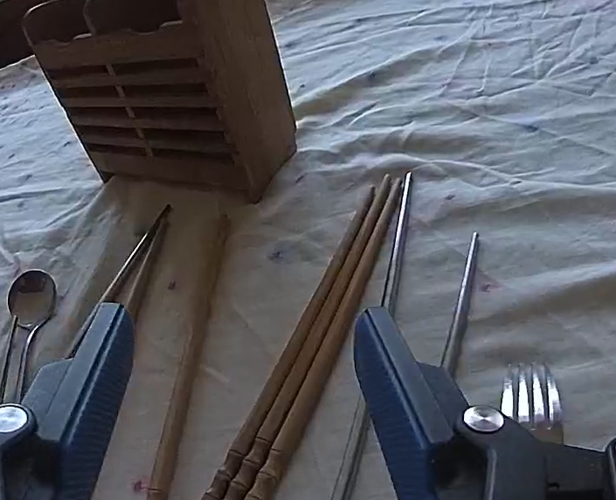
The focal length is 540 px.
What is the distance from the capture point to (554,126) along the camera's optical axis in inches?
11.74

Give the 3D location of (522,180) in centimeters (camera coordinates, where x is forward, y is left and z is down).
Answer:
(27.4, -11.7, -3.5)

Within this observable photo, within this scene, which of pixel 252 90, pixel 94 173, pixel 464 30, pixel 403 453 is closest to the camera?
pixel 403 453

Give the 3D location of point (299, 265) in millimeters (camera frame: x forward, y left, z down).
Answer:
(272, 4, 8)

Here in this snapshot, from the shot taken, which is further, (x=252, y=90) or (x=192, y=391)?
(x=252, y=90)

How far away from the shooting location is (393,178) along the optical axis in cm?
30.3

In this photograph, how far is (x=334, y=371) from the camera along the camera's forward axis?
0.22 metres

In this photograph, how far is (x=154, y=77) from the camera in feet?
0.91

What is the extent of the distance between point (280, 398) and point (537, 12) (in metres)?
0.40

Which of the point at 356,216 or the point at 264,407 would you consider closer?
the point at 264,407

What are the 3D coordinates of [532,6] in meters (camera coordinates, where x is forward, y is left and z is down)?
(0.421, -0.210, -0.210)

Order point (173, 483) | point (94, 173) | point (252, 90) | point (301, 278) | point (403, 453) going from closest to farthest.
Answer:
1. point (403, 453)
2. point (173, 483)
3. point (301, 278)
4. point (252, 90)
5. point (94, 173)

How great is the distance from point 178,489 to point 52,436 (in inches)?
5.47

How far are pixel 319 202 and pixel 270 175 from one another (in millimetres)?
44

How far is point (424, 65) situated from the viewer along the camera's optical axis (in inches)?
15.22

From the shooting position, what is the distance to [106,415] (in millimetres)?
92

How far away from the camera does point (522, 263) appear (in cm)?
23.7

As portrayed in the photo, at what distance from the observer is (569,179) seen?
265 mm

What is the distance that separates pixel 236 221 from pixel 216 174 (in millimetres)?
33

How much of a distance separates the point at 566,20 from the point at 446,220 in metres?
0.26

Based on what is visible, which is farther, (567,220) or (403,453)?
(567,220)

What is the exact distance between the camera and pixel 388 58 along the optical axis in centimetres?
40.9

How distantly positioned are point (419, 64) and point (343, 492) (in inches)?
12.51
